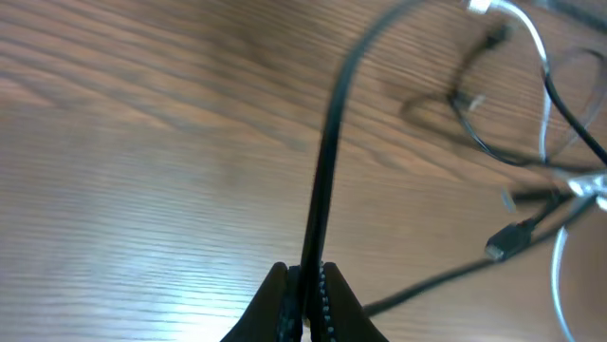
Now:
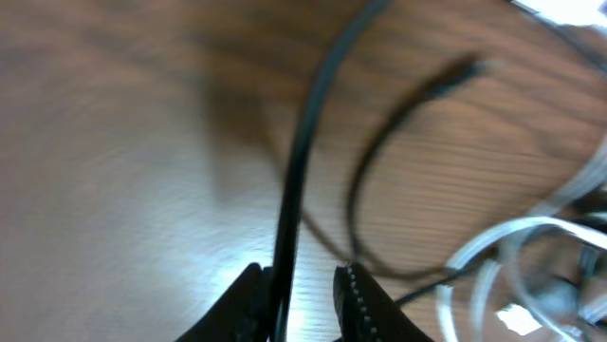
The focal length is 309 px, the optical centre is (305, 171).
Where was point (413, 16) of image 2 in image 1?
[297, 90]
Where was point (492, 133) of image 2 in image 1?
[348, 153]
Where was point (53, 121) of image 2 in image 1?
[89, 142]
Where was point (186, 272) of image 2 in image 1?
[162, 238]
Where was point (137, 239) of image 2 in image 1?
[132, 216]
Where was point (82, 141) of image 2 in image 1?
[105, 154]
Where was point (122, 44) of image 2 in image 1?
[134, 101]
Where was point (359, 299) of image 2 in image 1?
on the gripper
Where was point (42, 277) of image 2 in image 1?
[67, 241]
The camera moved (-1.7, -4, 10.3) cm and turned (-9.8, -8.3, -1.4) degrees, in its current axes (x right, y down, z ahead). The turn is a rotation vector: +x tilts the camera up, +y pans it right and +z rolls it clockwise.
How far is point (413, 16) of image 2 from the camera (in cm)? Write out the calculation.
Match in image 1: (297, 90)
Lens distortion: small
With the camera's turn undone = (297, 90) rotated by (9.8, 8.3, 1.4) degrees = (346, 30)
Disparity in x = 346 - 413 = -67 px
Pixels from centre = 346 - 305 = 41 px
Depth = (focal length * move right - pixels from centre * move ahead) / disparity = (309 * (-1.7) - 41 * 10.3) / (-67) = (-525.3 - 422.3) / (-67) = -947.6 / (-67) = 14.1 cm
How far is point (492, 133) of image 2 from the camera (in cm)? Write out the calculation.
Match in image 1: (348, 153)
Lens distortion: small
With the camera's turn undone = (348, 153) rotated by (9.8, 8.3, 1.4) degrees = (398, 99)
Disparity in x = 398 - 492 = -94 px
Pixels from centre = 398 - 305 = 93 px
Depth = (focal length * move right - pixels from centre * move ahead) / disparity = (309 * (-1.7) - 93 * 10.3) / (-94) = (-525.3 - 957.9) / (-94) = -1483.2 / (-94) = 15.8 cm
